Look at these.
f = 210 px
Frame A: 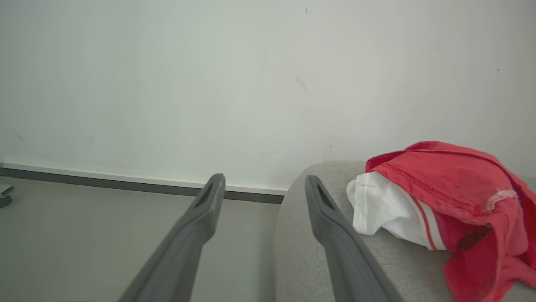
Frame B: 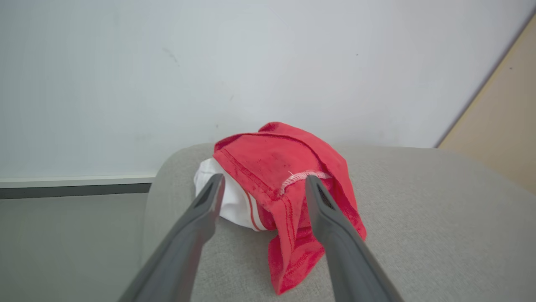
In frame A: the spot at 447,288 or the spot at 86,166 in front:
spot at 447,288
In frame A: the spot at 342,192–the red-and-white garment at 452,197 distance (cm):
14.3
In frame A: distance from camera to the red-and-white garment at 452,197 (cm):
17.6
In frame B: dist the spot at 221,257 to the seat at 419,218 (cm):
27.9
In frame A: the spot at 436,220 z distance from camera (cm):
18.8
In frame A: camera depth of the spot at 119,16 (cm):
45.9
